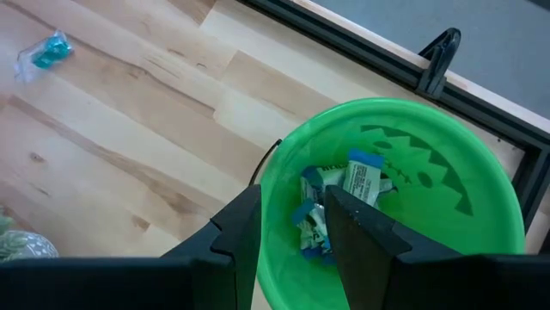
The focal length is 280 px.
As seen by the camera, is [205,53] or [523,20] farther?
[523,20]

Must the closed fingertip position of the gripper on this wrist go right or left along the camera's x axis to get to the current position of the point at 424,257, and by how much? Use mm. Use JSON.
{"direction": "right", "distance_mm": 20}

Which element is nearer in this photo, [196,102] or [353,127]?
[353,127]

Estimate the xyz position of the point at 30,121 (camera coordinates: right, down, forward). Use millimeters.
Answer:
(-282, -37, 322)

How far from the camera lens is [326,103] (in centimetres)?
31.7

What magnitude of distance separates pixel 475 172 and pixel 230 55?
26.5 centimetres

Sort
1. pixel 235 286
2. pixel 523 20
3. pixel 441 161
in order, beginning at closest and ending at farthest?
pixel 235 286, pixel 441 161, pixel 523 20

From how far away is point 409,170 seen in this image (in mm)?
248

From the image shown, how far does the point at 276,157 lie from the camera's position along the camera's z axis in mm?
172

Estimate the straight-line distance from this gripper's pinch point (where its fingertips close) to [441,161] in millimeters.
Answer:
149

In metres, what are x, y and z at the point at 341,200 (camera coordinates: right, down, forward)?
(0.022, 0.015, 0.089)

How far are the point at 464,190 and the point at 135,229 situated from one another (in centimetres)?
31.3

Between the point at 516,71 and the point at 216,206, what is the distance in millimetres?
1448

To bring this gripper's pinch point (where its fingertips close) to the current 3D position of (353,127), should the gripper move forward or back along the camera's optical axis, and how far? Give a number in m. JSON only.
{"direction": "forward", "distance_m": 0.101}

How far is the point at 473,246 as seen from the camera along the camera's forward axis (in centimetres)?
19.8

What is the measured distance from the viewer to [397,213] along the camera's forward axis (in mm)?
277

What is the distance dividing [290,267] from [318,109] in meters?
0.17

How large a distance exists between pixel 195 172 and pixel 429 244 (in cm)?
27.7

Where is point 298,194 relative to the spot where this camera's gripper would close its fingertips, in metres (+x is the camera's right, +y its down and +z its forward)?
(0.015, 0.023, 0.177)

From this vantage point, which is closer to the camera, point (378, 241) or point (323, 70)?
point (378, 241)

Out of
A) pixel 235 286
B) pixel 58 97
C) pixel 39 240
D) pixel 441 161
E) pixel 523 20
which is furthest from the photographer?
pixel 523 20

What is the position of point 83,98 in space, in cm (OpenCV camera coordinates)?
(-22.2, -6.4, 32.4)

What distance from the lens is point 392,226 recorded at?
0.07 m

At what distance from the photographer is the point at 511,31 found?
1197mm

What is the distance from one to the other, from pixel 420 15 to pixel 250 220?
1438mm

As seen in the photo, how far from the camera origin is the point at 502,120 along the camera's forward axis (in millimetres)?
296

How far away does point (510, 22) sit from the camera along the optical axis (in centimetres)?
120.2
